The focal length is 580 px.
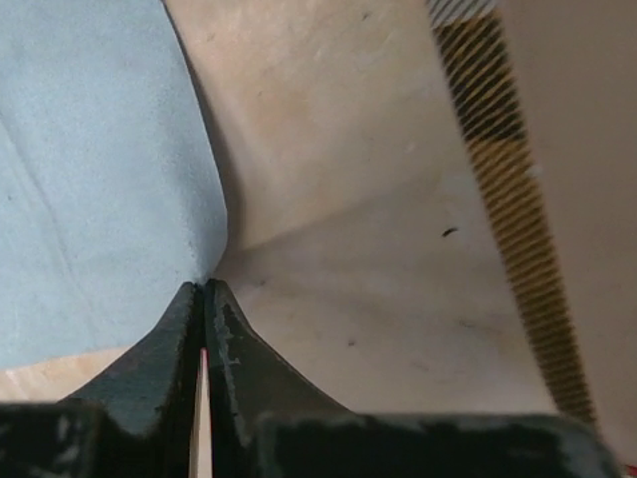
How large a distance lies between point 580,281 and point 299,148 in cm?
7.0

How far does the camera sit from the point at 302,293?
154 mm

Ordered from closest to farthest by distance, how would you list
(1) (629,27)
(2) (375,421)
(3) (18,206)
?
(2) (375,421)
(1) (629,27)
(3) (18,206)

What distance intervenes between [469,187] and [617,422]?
55 mm

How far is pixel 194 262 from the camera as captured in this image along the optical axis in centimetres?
15.4

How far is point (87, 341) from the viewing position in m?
0.179

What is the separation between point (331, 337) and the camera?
0.517 feet

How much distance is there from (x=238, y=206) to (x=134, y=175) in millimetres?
30

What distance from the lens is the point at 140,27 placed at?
0.435 ft

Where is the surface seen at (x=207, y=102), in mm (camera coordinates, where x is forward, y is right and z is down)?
(138, -27, -34)

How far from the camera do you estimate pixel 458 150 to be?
5.14 inches

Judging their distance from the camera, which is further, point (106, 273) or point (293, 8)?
point (106, 273)

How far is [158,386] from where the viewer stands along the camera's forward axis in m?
0.079

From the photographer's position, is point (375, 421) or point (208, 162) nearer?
point (375, 421)

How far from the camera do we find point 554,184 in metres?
0.084

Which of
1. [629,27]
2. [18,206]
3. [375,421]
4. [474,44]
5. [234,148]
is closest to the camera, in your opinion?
[375,421]

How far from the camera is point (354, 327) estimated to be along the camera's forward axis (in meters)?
0.155

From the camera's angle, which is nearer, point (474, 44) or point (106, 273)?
point (474, 44)

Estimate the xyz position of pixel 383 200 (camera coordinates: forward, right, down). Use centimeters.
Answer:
(13.9, 1.5, -0.9)

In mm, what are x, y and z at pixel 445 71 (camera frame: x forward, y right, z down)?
(83, 17, -23)

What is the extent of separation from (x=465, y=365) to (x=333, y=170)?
0.059m
